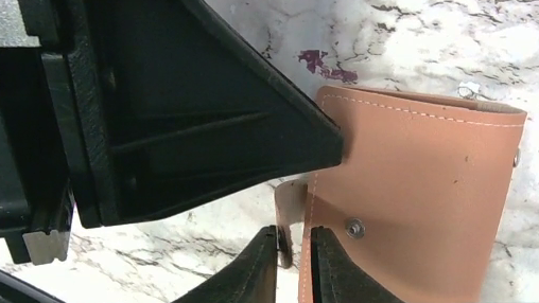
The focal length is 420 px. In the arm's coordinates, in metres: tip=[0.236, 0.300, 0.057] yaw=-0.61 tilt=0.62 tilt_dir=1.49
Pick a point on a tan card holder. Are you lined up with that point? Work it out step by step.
Tan card holder: at (411, 202)
Going straight down, the gripper lands at: (319, 214)
Offset right in the picture ≈ 0.037 m
Offset up in the picture ≈ 0.011 m
Picture right, in the arm's axes = (cos(yaw), sin(yaw)) = (cos(-0.61), sin(-0.61)) = (0.820, -0.573)
Picture up, in the arm's axes = (-sin(yaw), cos(yaw)) = (0.573, 0.820)
Move = offset right × picture right + offset up × picture up = 0.037 × (0.820, -0.573) + 0.011 × (0.573, 0.820) = (0.037, -0.012) m
Goal = tip + move = (0.236, 0.300) + (0.037, -0.012) = (0.273, 0.288) m
Distance to move = √(0.037² + (-0.012)²) = 0.039 m
Lined up (within 0.02 m)? 0.039 ≥ 0.02, so no
